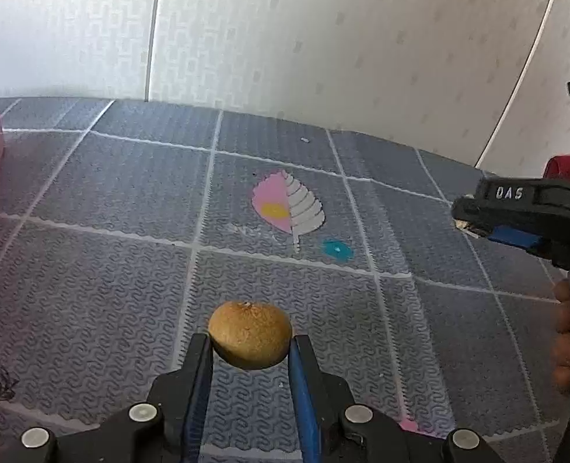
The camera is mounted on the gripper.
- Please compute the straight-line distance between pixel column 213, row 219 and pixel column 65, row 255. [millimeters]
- roughly 90mm
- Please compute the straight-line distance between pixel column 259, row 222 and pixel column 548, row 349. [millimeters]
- roughly 234mm
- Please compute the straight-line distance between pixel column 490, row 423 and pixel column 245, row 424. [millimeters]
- roughly 134mm
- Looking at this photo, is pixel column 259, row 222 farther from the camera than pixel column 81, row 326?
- yep
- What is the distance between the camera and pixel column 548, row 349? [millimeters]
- roughly 204mm
